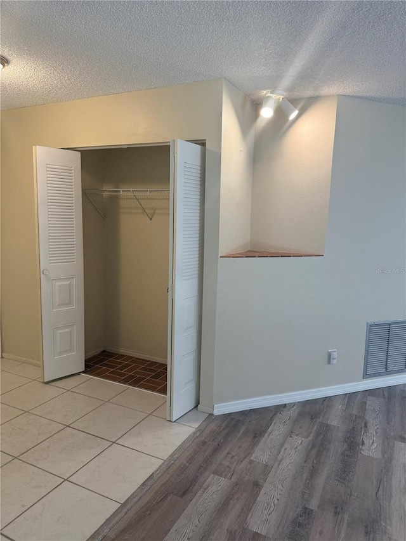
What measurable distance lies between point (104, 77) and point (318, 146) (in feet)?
5.40

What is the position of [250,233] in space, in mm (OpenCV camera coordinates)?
(411, -321, 3293)

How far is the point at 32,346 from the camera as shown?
377cm

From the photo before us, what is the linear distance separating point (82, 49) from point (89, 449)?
94.5 inches

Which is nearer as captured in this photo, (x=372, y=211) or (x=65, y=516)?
(x=65, y=516)

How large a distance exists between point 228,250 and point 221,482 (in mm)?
1532

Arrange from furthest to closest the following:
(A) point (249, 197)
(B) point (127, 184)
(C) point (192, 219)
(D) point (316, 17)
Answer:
(B) point (127, 184), (A) point (249, 197), (C) point (192, 219), (D) point (316, 17)

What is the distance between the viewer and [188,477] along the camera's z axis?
2.18 m

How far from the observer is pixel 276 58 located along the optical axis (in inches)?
86.9

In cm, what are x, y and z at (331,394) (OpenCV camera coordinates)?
(107, 103, 321)

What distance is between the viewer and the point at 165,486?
6.91 ft

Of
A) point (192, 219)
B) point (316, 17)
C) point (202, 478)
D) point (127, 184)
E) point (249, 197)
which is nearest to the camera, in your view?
point (316, 17)

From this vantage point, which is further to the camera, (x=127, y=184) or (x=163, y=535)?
(x=127, y=184)

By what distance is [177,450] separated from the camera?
242 centimetres

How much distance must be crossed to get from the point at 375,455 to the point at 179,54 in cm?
271

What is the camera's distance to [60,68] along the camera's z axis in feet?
8.20

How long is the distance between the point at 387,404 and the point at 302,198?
1796mm

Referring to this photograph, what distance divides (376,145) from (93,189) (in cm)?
260

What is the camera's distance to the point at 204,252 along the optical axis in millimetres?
2785

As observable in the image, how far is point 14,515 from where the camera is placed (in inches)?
74.1

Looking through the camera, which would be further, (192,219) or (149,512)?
(192,219)

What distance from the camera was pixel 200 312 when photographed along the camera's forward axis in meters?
2.89

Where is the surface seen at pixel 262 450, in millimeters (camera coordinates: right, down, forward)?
(380, 1154, 2459)
